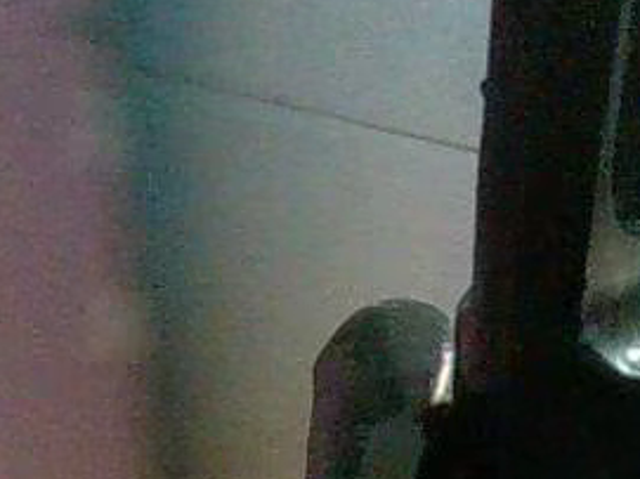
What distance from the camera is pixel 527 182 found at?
0.06 metres

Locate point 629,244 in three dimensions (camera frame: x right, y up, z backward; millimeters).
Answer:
(21, 0, -64)

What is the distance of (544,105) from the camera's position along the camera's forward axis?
6.1cm

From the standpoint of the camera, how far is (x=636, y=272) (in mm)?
65

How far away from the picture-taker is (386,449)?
3.05 inches

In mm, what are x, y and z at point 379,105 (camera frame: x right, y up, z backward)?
(34, 75, -557)

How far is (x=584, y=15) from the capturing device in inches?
2.37

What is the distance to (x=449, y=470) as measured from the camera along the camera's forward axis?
0.08 metres

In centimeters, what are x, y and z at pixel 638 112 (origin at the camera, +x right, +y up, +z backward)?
(2.2, 0.9, -6.5)

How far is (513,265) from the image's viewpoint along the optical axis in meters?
0.07

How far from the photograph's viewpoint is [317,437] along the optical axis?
84 mm

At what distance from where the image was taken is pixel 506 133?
62mm
